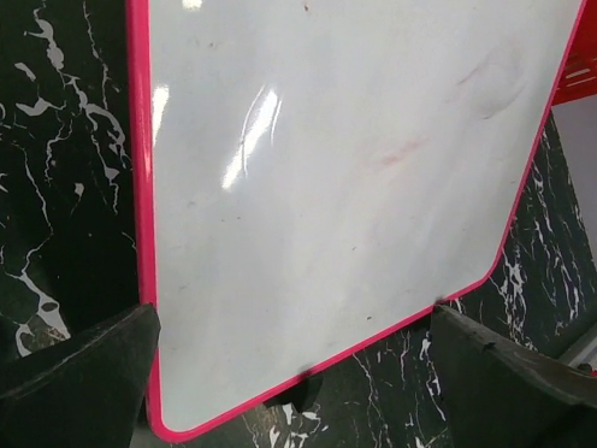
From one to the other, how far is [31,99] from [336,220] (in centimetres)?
17.6

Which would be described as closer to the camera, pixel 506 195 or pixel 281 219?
pixel 281 219

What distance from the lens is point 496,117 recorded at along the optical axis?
1.091 ft

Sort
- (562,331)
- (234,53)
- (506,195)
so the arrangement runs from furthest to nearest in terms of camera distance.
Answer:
(562,331)
(506,195)
(234,53)

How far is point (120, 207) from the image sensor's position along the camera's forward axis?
10.65 inches

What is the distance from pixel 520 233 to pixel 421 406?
0.931ft

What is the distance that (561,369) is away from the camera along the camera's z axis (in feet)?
0.306

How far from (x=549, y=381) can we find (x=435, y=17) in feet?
0.698

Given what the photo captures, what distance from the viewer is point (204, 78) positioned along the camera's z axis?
0.174 m

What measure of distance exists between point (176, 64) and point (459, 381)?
135mm

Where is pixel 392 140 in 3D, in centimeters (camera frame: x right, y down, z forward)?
(5.2, -4.6, 26.3)

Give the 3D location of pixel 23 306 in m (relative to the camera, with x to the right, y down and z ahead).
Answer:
(-0.136, 0.041, 0.228)

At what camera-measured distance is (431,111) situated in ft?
0.909

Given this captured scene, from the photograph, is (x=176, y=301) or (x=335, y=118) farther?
(x=335, y=118)

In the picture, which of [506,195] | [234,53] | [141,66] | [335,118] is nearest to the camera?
[141,66]

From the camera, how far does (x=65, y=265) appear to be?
245 mm

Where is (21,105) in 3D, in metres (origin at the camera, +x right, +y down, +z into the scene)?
(-0.147, -0.063, 0.249)

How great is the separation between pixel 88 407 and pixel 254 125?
0.130 metres

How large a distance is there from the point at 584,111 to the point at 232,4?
2.356 ft

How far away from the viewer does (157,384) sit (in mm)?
212

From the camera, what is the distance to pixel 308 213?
240 mm

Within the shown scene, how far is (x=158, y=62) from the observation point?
0.161m

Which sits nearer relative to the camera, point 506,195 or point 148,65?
point 148,65
